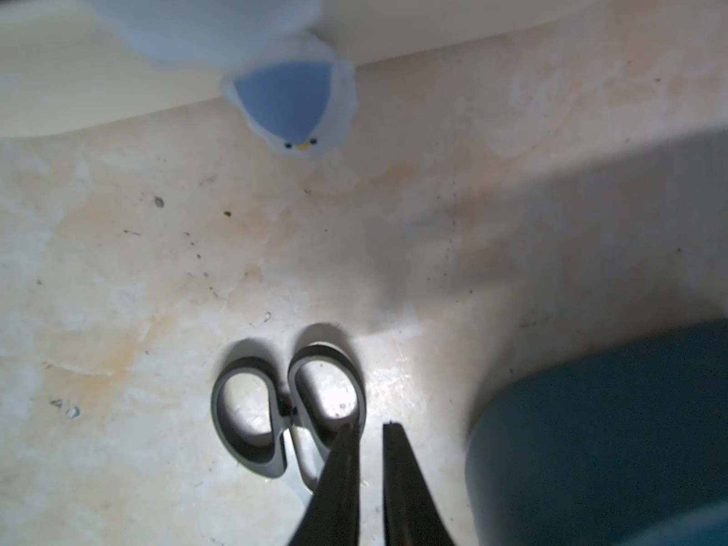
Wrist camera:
[request] Depth to pixel (144,372), please. [inches] Tell me briefly.
[reply] The camera is separated from pixel (144,372) by 4.7 inches.
[request] does pixel (184,201) sit closer to the lens than pixel (580,326) does
(Y/N)
[reply] Y
[request] Find the distance between pixel (580,326) and pixel (474,121). [inches] Tell me briefly.
[reply] Pixel (474,121) lies at a distance from pixel (580,326) of about 3.4 inches.
